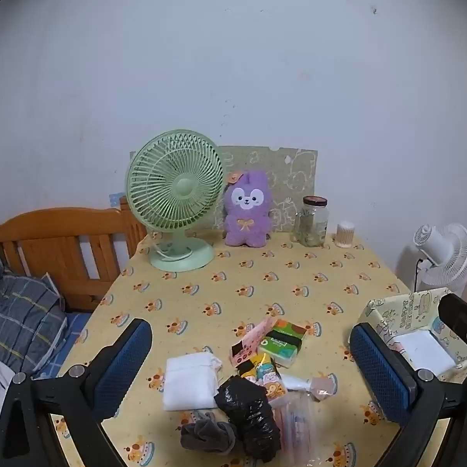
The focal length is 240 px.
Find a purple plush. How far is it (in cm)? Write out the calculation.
Position in the image: (248, 199)
Endpoints: (248, 171), (248, 245)
Size in the image = 245 - 171 = 74 px
Physical size: about 22.0 cm
Distance = focal length * physical size / size in the image = 240 * 22.0 / 74 = 71.4 cm
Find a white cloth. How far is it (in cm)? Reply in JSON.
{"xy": [189, 386], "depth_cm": 26.0}
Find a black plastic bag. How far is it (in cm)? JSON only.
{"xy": [241, 398], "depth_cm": 21.4}
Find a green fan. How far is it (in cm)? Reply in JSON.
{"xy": [174, 178], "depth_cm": 42.4}
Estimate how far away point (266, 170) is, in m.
0.70
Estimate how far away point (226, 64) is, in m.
0.55
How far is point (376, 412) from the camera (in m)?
0.23
